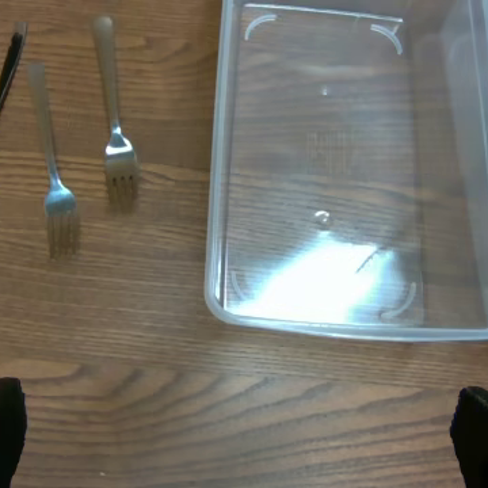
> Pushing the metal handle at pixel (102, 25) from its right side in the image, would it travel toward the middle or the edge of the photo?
The edge.
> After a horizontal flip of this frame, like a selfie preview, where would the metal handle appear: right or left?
Right.
